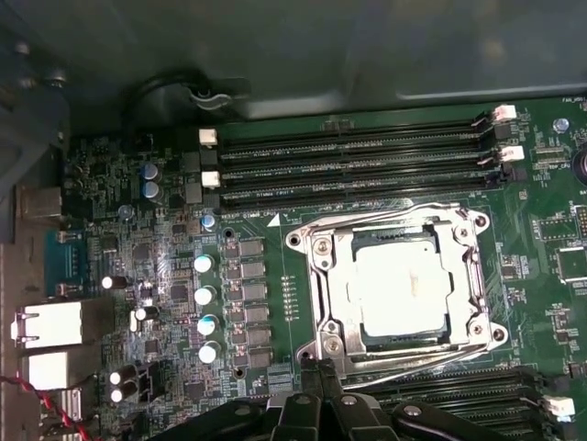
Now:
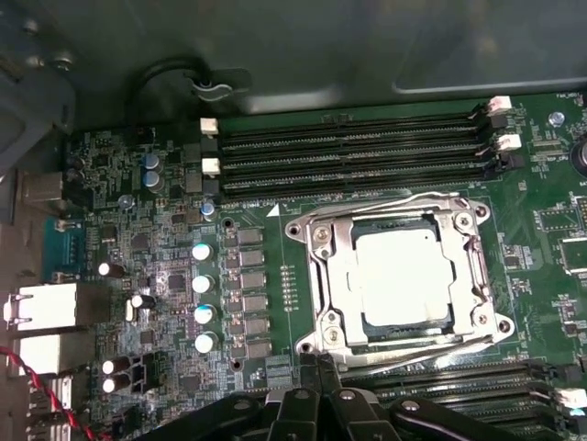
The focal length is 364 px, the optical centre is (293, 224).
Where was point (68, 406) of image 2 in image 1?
[78, 416]
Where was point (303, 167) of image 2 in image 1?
[303, 177]
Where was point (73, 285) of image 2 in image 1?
[78, 303]
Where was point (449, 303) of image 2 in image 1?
[446, 313]
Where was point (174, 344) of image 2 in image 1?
[178, 353]
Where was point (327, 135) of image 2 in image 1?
[329, 143]
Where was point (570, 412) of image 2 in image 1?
[557, 419]
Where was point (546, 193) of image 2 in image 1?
[546, 202]
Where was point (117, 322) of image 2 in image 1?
[122, 332]
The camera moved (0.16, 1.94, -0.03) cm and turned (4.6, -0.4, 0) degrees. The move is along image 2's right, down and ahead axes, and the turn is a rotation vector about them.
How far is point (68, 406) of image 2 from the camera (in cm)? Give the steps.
Match in image 1: (78, 416)
Lens distortion: small
Corrected for the turn = (78, 416) rotated by (-4.6, 0.4, 0) degrees = (71, 454)
Parallax in y = 454 - 406 = 48 px
Pixels from centre = 454 - 224 = 230 px
Depth = (focal length × move down - pixels from centre × move ahead) / parallax = (364 × 1.94 - 230 × (-0.03)) / 48 = (706.16 - (-6.9)) / 48 = 713.06 / 48 = 14.9 cm
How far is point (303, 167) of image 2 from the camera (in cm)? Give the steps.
Match in image 1: (303, 177)
Lens distortion: small
Corrected for the turn = (303, 177) rotated by (-4.6, 0.4, 0) degrees = (305, 206)
Parallax in y = 206 - 167 = 39 px
Pixels from centre = 206 - 224 = -18 px
Depth = (focal length × move down - pixels from centre × move ahead) / parallax = (364 × 1.94 - (-18) × (-0.03)) / 39 = (706.16 - 0.54) / 39 = 705.62 / 39 = 18.1 cm
